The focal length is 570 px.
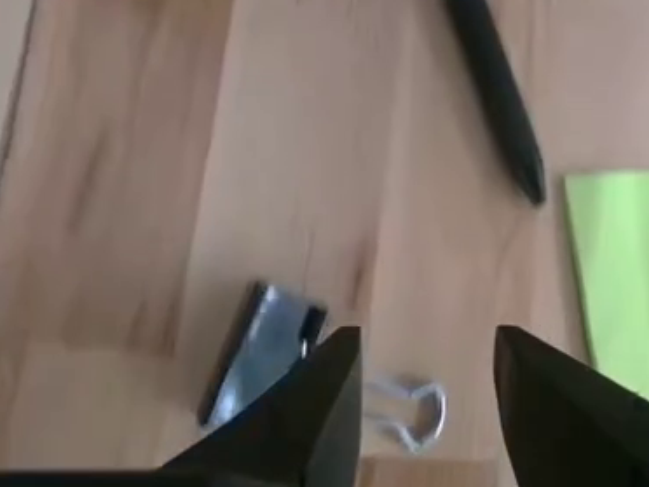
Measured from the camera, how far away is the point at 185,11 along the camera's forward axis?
0.139m

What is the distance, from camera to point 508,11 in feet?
0.505

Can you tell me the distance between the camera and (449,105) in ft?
0.481

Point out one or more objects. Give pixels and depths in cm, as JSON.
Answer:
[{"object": "slim black pen", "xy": [484, 58], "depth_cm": 14.6}]

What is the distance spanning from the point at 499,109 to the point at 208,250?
82mm

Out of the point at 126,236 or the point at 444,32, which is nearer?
the point at 126,236

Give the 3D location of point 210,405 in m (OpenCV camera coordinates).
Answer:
(-0.025, 0.036, 0.126)

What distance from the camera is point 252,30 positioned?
0.464 feet

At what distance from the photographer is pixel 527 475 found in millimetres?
85

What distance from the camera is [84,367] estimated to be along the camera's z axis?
4.89 inches

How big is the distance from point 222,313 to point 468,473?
70 millimetres

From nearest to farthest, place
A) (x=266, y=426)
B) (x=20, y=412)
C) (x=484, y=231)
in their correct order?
(x=266, y=426) < (x=20, y=412) < (x=484, y=231)

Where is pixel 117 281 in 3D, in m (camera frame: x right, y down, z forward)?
(-0.045, 0.008, 0.128)

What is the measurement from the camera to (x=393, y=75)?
0.477 ft

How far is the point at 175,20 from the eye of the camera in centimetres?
13.9

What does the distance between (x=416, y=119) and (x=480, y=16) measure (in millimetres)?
34

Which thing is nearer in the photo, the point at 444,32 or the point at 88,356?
the point at 88,356

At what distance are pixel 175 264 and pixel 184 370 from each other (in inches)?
0.93
